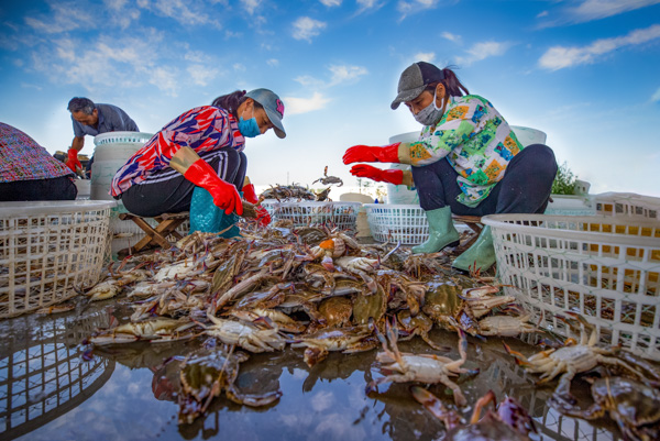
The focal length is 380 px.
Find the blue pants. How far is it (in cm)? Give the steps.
Pixel: (504, 194)
Opposite edges: (417, 191), (553, 179)
Apparent size = √((553 - 417)² + (191 - 179)²) = 137 px
Physical size ≈ 52.2 cm
Depth = focal length · physical size / apparent size = 380 · 52.2 / 137 = 144.8 cm
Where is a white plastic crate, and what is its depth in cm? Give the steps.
Pixel: (315, 213)
Opposite edges: (262, 206), (356, 217)
Apparent size = √((356 - 262)² + (217 - 206)²) = 95 px
Physical size ≈ 57.8 cm
Depth = focal length · physical size / apparent size = 380 · 57.8 / 95 = 231.2 cm
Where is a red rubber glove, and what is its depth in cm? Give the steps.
Pixel: (215, 187)
Opposite edges: (191, 165), (242, 212)
Apparent size = √((242 - 191)² + (212 - 165)²) = 69 px
Physical size ≈ 26.4 cm
Depth = focal length · physical size / apparent size = 380 · 26.4 / 69 = 145.4 cm
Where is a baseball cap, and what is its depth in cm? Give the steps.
Pixel: (416, 81)
Opposite edges: (391, 106), (436, 66)
Apparent size = √((436 - 391)² + (106 - 66)²) = 60 px
Physical size ≈ 25.8 cm
Depth = focal length · physical size / apparent size = 380 · 25.8 / 60 = 163.4 cm
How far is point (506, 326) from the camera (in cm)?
93.6
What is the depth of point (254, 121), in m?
1.775
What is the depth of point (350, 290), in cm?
101.0
